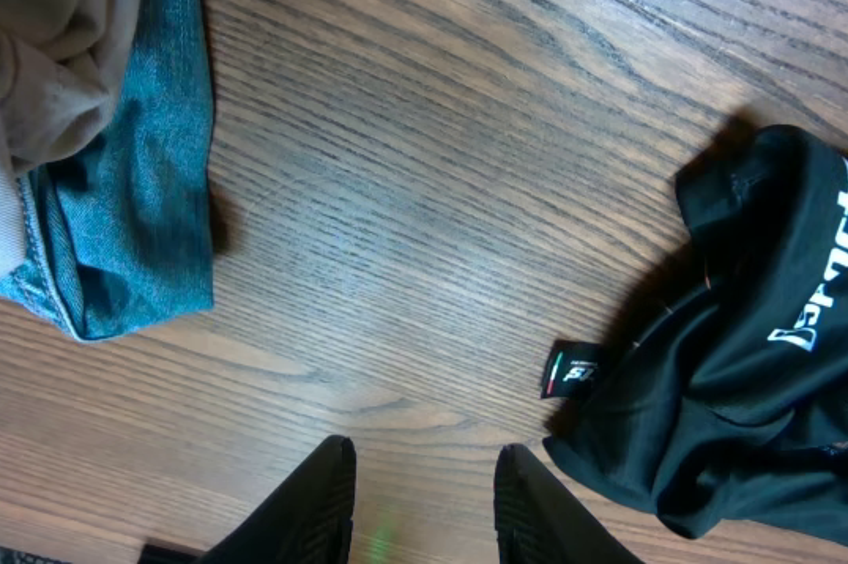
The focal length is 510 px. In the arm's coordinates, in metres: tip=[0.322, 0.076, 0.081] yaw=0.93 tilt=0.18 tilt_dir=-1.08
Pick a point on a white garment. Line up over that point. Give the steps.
White garment: at (26, 54)
Spot straight below the gripper: (447, 228)
Error right in the picture: about -0.071 m
Error up in the picture: about 0.064 m
Picture right, in the arm's axes = (cos(yaw), sin(yaw)) = (cos(0.93), sin(0.93)) = (0.598, 0.802)
Picture up, in the arm's axes = (-sin(yaw), cos(yaw)) = (-0.802, 0.598)
Move = error right * picture right + error up * picture up = -0.071 * (0.598, 0.802) + 0.064 * (-0.802, 0.598) = (-0.094, -0.019) m
Target = tip + move = (0.322, 0.076) + (-0.094, -0.019) = (0.228, 0.057) m
Length of the move = sqrt((-0.094)^2 + (-0.019)^2) = 0.096 m
Already lined up (within 0.02 m)? 0.096 >= 0.02, so no
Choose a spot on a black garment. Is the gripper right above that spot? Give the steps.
Black garment: at (758, 416)
Spot straight below the gripper: (447, 228)
Error right in the picture: about 0.101 m
Error up in the picture: about -0.044 m
Picture right, in the arm's axes = (cos(yaw), sin(yaw)) = (cos(0.93), sin(0.93)) = (0.598, 0.802)
Picture up, in the arm's axes = (-sin(yaw), cos(yaw)) = (-0.802, 0.598)
Move = error right * picture right + error up * picture up = 0.101 * (0.598, 0.802) + (-0.044) * (-0.802, 0.598) = (0.096, 0.055) m
Target = tip + move = (0.322, 0.076) + (0.096, 0.055) = (0.418, 0.131) m
Length of the move = sqrt(0.096^2 + 0.055^2) = 0.111 m
Lined up (within 0.02 m)? 0.111 >= 0.02, so no
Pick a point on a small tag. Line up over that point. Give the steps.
Small tag: at (572, 372)
Spot straight below the gripper: (447, 228)
Error right in the picture: about 0.051 m
Error up in the picture: about -0.062 m
Picture right, in the arm's axes = (cos(yaw), sin(yaw)) = (cos(0.93), sin(0.93)) = (0.598, 0.802)
Picture up, in the arm's axes = (-sin(yaw), cos(yaw)) = (-0.802, 0.598)
Move = error right * picture right + error up * picture up = 0.051 * (0.598, 0.802) + (-0.062) * (-0.802, 0.598) = (0.080, 0.004) m
Target = tip + move = (0.322, 0.076) + (0.080, 0.004) = (0.402, 0.080) m
Length of the move = sqrt(0.080^2 + 0.004^2) = 0.080 m
Already lined up (within 0.02 m)? 0.080 >= 0.02, so no
